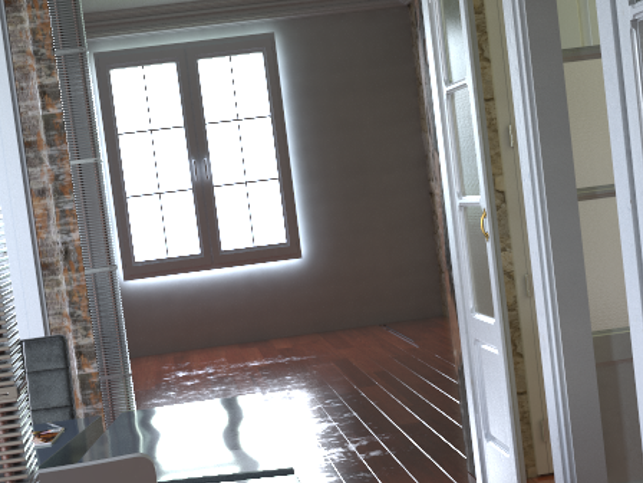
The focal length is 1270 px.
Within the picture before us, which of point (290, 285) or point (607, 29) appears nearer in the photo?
point (607, 29)

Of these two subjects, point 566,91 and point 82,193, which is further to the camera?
point 82,193

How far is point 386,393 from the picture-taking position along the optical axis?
25.3ft

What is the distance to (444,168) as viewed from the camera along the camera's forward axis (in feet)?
16.6

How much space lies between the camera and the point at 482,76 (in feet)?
16.9

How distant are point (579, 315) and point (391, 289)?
756 cm

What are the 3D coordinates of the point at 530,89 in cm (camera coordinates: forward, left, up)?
(387, -63, 45)

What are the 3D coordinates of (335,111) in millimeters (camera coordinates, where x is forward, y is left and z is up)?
(11347, -119, 1151)

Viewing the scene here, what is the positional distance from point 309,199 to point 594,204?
7399 millimetres

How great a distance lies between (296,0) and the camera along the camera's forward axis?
36.6 ft

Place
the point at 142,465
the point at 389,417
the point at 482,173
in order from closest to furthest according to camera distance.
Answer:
the point at 142,465, the point at 482,173, the point at 389,417

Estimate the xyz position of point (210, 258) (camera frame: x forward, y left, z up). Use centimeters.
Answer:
(1112, 98, -15)

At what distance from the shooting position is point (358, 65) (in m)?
11.4

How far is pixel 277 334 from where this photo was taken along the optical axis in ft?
37.2

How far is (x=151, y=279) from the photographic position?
11.2 meters

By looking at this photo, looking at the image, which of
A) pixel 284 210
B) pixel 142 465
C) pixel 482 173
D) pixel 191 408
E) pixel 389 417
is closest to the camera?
pixel 142 465

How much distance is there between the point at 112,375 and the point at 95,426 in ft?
2.43

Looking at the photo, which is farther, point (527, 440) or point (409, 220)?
point (409, 220)

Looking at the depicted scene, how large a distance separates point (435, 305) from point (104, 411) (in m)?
7.09

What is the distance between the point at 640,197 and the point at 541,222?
839mm

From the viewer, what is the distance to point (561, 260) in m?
3.88

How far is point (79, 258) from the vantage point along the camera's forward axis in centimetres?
464

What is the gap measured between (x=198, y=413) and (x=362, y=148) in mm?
7737
